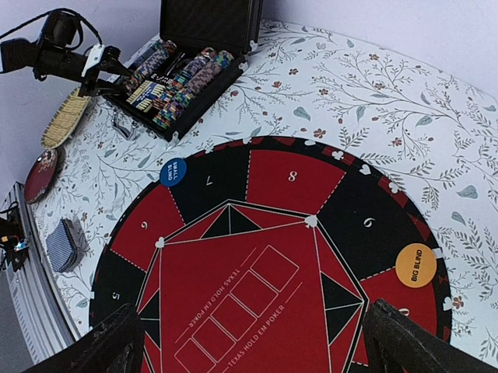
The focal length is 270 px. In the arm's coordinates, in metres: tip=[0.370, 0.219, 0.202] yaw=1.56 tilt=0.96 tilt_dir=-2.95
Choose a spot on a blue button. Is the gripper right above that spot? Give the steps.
Blue button: at (173, 172)
Going straight down, the gripper lands at: (304, 315)
Error right in the image ≈ -0.177 m
Error up in the image ≈ 0.208 m
Image right, in the arm's axes = (cos(yaw), sin(yaw)) = (cos(1.56), sin(1.56)) = (0.011, 1.000)
Image up, in the arm's axes = (-sin(yaw), cos(yaw)) = (-1.000, 0.011)
Move = error right · image right + error up · image up = -0.177 · (0.011, 1.000) + 0.208 · (-1.000, 0.011) = (-0.210, -0.175) m
Target = tip + move = (0.370, 0.219) + (-0.210, -0.175) = (0.160, 0.044) m
Length of the move = √((-0.210)² + (-0.175)²) = 0.273 m
Lined up (within 0.02 m)? 0.273 ≥ 0.02, so no
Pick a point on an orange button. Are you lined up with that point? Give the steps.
Orange button: at (414, 265)
Going straight down, the gripper lands at: (304, 315)
Error right in the image ≈ 0.126 m
Error up in the image ≈ 0.036 m
Image right, in the arm's axes = (cos(yaw), sin(yaw)) = (cos(1.56), sin(1.56)) = (0.011, 1.000)
Image up, in the arm's axes = (-sin(yaw), cos(yaw)) = (-1.000, 0.011)
Move = error right · image right + error up · image up = 0.126 · (0.011, 1.000) + 0.036 · (-1.000, 0.011) = (-0.035, 0.126) m
Target = tip + move = (0.370, 0.219) + (-0.035, 0.126) = (0.335, 0.345) m
Length of the move = √((-0.035)² + 0.126²) = 0.131 m
Lined up (within 0.02 m)? 0.131 ≥ 0.02, so no
